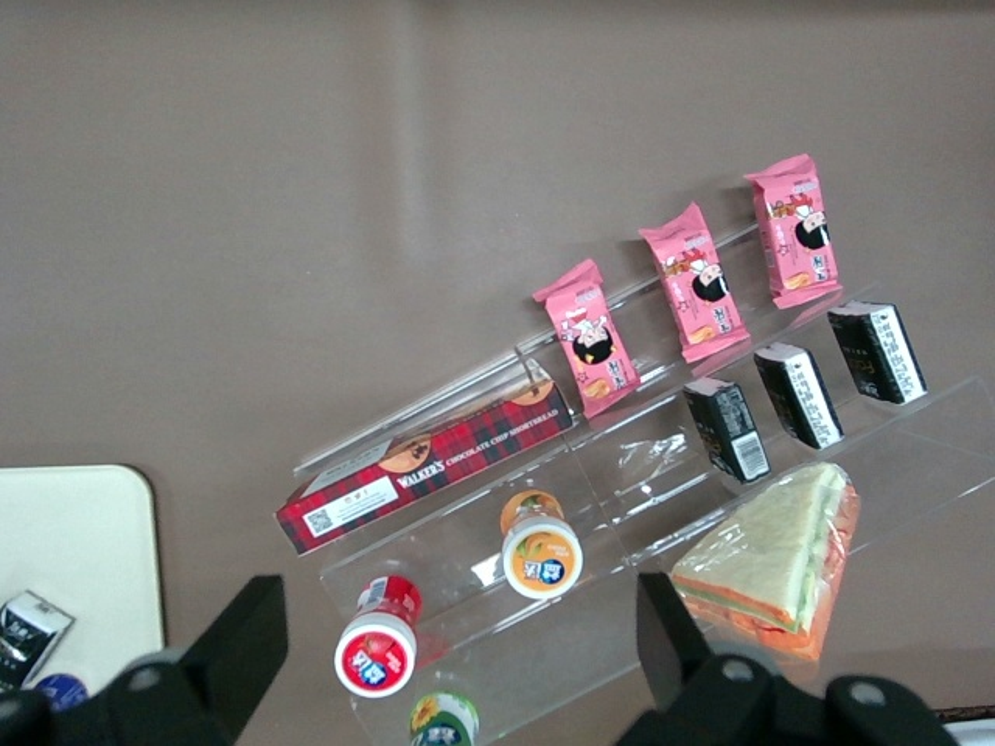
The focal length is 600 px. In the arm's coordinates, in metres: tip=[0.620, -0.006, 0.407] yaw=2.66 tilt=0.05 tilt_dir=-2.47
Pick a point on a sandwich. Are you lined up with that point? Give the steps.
Sandwich: pixel (773, 554)
Where the gripper would land: (486, 409)
Offset right in the image: about 0.176 m
Offset up in the image: about -0.078 m
Image right, in the arm's axes = (cos(yaw), sin(yaw)) = (cos(2.66), sin(2.66)) = (-0.886, 0.463)
Image up, in the arm's axes = (-sin(yaw), cos(yaw)) = (-0.463, -0.886)
Move = offset right * image right + offset up * image up = 0.176 * (-0.886, 0.463) + (-0.078) * (-0.463, -0.886) = (-0.120, 0.151) m
Target = tip + move = (0.620, -0.006) + (-0.120, 0.151) = (0.500, 0.145) m
Length of the move = sqrt((-0.120)^2 + 0.151^2) = 0.193 m
Lined up (within 0.02 m)? 0.193 >= 0.02, so no
